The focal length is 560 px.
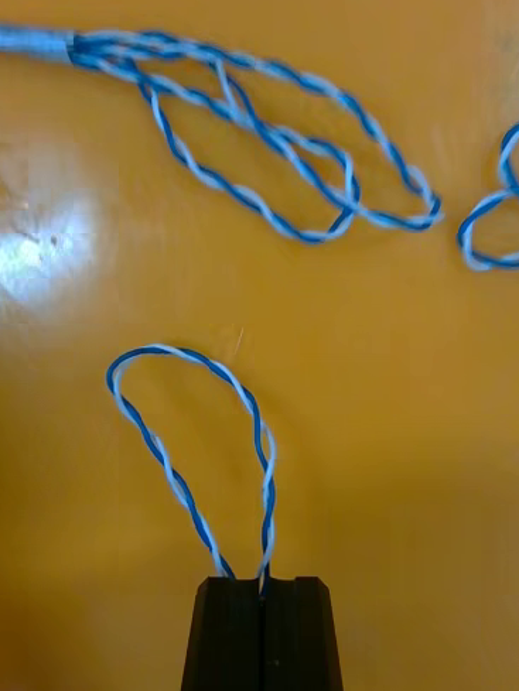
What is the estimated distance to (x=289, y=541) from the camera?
0.126 meters

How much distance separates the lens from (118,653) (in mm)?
135

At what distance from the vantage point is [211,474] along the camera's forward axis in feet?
0.409

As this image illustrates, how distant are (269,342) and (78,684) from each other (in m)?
0.097

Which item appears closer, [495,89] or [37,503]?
[495,89]

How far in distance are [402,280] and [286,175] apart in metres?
0.032

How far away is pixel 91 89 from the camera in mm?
109

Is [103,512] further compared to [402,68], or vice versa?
[103,512]

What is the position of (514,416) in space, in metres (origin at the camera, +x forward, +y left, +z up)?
(0.117, -0.054, -0.015)

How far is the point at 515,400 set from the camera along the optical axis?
0.382 ft

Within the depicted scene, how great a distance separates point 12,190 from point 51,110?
0.060ft

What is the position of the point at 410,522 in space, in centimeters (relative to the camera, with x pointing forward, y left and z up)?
(12.3, -3.3, -3.9)

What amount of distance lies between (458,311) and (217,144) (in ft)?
0.195

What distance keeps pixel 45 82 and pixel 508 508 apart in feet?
0.431

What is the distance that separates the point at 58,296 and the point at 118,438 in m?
0.034

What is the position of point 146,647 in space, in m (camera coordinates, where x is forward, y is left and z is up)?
(0.135, 0.027, -0.072)

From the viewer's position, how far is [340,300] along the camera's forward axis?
0.115m

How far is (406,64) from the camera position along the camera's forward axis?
104 millimetres

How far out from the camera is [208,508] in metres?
0.126

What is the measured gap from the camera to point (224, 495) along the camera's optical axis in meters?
0.125
